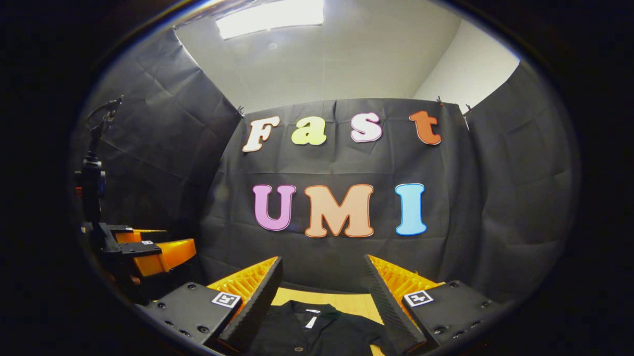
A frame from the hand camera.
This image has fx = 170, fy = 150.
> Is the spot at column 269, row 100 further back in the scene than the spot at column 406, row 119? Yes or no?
yes
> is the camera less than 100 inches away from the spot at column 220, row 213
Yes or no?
yes
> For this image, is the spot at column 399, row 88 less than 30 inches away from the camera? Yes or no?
no
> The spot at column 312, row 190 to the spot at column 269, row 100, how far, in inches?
87.4 inches
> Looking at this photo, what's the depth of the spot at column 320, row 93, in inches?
93.0 inches
